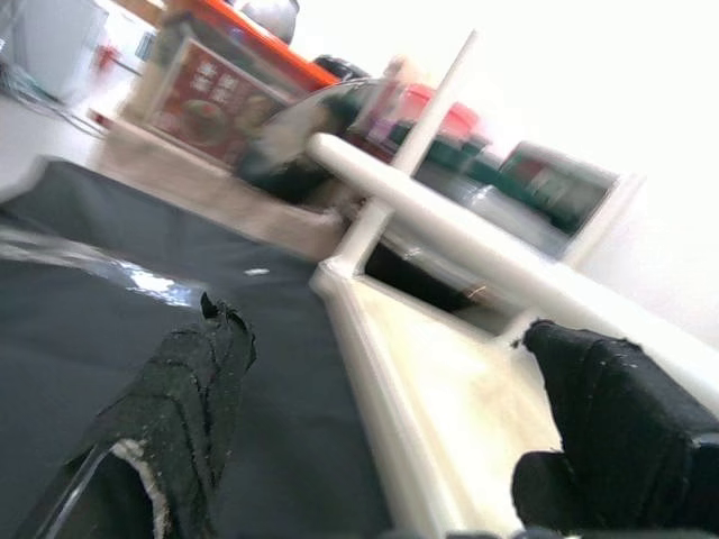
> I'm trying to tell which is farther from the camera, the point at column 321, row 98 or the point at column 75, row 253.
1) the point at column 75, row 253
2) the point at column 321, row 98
2)
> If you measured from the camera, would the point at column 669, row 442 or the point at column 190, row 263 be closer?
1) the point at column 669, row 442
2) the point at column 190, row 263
1)
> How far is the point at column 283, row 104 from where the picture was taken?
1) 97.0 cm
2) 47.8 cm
1)
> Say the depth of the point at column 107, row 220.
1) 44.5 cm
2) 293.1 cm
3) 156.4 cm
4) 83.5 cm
1)
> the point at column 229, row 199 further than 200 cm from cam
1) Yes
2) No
2)
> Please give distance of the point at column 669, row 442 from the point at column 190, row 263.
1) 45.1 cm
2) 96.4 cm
1)
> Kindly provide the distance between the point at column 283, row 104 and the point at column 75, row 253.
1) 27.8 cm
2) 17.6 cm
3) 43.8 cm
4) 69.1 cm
4)
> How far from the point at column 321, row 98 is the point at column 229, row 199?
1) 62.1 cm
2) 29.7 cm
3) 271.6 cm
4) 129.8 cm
2)
